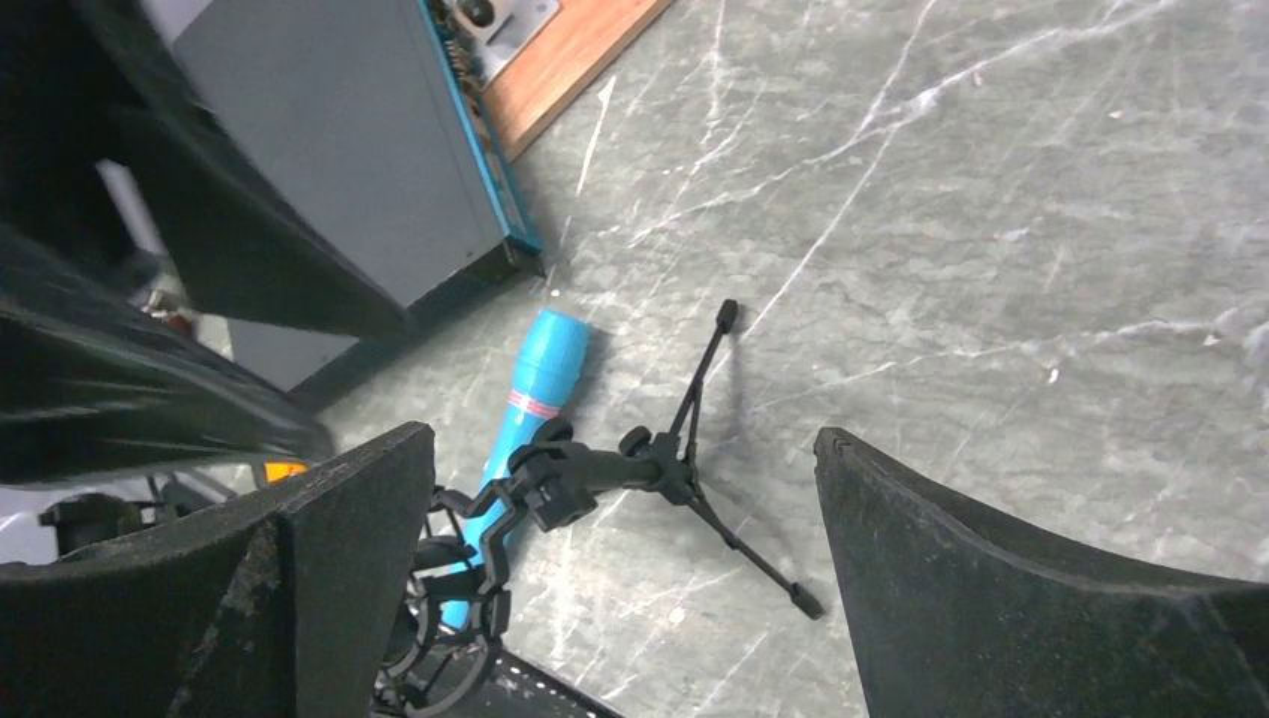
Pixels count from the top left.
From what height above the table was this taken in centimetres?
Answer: 41.1 cm
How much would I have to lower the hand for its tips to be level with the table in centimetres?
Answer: 27.6 cm
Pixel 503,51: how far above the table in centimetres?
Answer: 1.6 cm
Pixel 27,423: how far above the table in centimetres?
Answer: 32.9 cm
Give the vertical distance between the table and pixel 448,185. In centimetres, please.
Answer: 6.1 cm
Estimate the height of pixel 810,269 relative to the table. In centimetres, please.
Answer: 0.0 cm
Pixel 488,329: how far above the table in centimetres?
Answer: 0.0 cm
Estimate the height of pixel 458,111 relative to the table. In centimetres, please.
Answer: 6.2 cm
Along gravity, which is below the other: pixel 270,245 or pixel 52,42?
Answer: Pixel 270,245
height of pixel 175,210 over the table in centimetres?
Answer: 30.2 cm
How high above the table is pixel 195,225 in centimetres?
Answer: 29.7 cm
